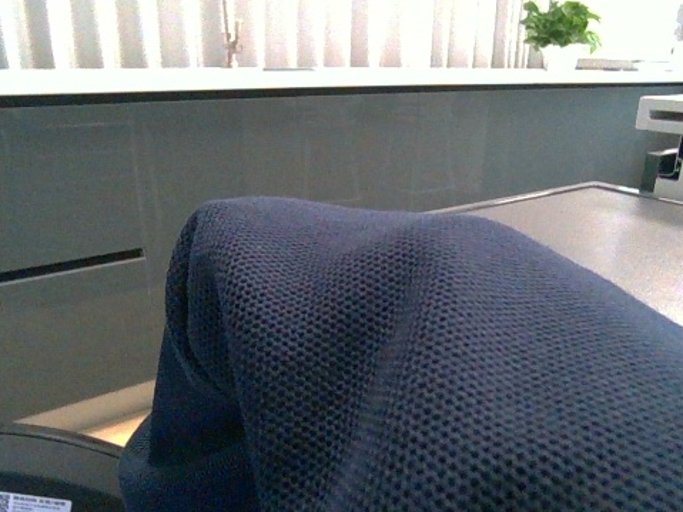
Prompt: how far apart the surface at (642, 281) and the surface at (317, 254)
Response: 417 mm

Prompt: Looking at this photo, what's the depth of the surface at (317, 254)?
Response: 78 mm

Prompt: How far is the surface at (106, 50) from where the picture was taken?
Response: 1665 mm

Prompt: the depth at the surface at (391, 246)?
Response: 75 mm

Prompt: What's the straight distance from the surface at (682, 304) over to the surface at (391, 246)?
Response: 385 mm

